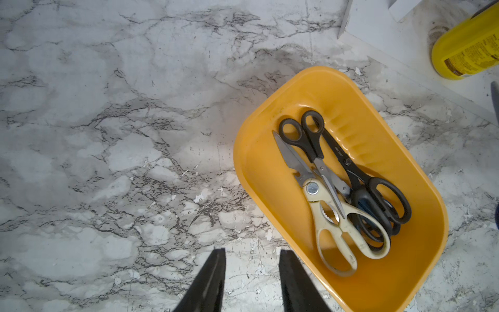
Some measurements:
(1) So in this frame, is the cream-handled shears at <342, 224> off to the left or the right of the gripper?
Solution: right
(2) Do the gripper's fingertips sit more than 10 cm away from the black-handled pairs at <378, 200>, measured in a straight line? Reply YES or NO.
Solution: YES
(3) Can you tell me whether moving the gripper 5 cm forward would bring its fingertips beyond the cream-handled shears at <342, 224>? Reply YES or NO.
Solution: NO
